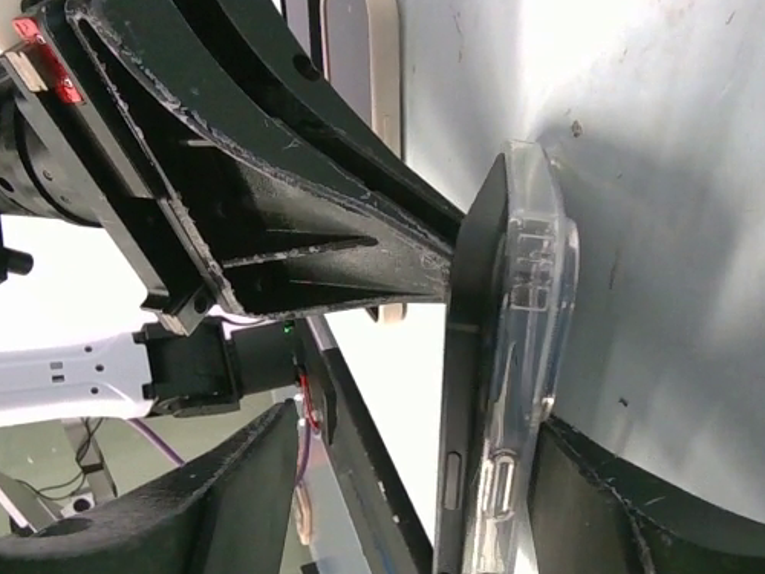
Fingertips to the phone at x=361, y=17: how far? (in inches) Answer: 6.5 inches
